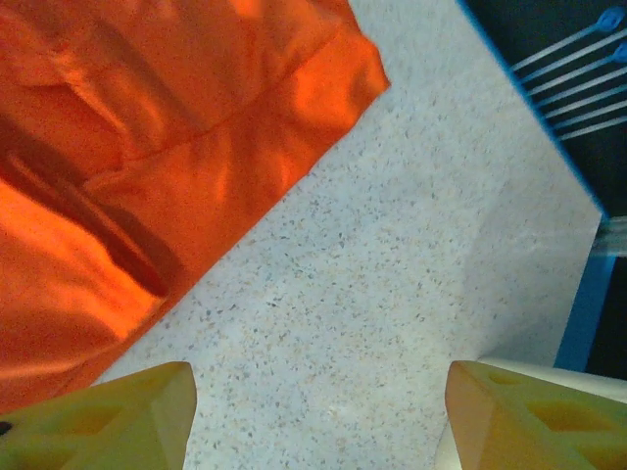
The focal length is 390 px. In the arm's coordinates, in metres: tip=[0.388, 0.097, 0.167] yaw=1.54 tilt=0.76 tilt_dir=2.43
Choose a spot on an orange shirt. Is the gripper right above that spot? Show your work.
Orange shirt: pixel (147, 147)
Where the gripper would land: (184, 322)
Gap right in the image ~ -0.025 m
Gap up in the image ~ 0.099 m
Image right, in the arm's axes = (cos(yaw), sin(yaw)) = (cos(1.54), sin(1.54)) = (0.031, 1.000)
Image up, in the arm's axes = (-sin(yaw), cos(yaw)) = (-1.000, 0.031)
Move = gap right * image right + gap up * image up = -0.025 * (0.031, 1.000) + 0.099 * (-1.000, 0.031) = (-0.100, -0.022) m
Goal = tip + move = (0.388, 0.097) + (-0.100, -0.022) = (0.288, 0.075) m
Length of the move = sqrt((-0.100)**2 + (-0.022)**2) = 0.102 m
Lined up (within 0.02 m)? 0.102 >= 0.02, so no
